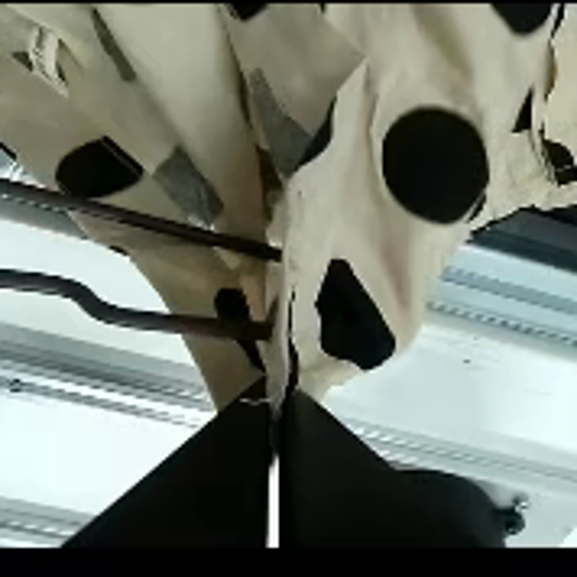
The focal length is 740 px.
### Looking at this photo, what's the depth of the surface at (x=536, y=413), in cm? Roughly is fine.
about 41 cm

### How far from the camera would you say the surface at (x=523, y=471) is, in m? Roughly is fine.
about 0.44 m

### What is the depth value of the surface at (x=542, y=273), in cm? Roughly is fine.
about 36 cm

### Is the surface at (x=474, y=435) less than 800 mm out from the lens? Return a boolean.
true

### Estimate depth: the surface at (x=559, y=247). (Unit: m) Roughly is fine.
about 0.35 m

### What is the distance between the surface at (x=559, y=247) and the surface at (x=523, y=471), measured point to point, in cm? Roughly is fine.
about 15 cm

